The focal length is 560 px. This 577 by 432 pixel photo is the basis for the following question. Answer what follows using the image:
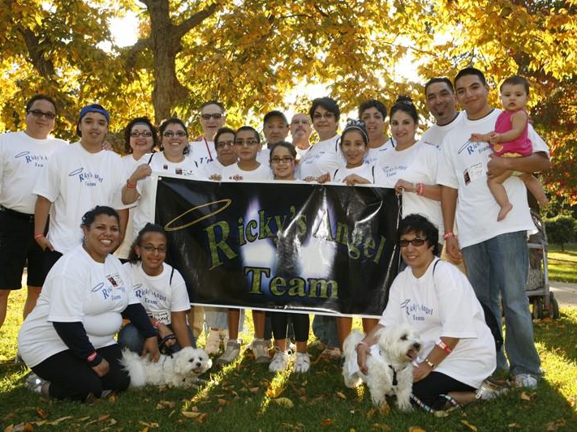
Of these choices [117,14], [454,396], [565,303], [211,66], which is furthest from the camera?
[117,14]

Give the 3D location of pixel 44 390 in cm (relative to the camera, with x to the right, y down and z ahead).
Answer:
(-210, 150, 483)

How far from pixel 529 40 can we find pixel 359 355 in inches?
284

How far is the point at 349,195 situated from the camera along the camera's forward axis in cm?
587

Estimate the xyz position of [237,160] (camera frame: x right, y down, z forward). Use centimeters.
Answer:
(-61, -67, 676)

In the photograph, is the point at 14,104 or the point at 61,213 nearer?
the point at 61,213

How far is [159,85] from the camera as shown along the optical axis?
10.5 meters

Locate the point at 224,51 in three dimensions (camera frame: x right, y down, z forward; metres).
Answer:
(-1.07, -2.74, 9.36)

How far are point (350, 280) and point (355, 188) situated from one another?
96cm

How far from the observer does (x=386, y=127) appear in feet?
33.2

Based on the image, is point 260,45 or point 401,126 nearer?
point 401,126

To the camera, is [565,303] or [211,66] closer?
[211,66]

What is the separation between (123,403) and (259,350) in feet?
6.19

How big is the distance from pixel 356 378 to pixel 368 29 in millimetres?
7693

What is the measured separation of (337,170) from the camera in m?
6.06

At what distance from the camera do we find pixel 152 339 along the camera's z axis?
522 cm

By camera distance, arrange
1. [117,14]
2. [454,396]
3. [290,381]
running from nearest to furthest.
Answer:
[454,396]
[290,381]
[117,14]

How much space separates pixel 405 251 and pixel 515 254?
109 centimetres

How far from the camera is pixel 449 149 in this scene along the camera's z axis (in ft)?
17.4

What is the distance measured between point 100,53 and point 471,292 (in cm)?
876

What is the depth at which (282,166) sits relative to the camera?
235 inches

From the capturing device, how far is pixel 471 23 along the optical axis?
9.82m

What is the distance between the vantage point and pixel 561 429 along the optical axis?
3.98 metres
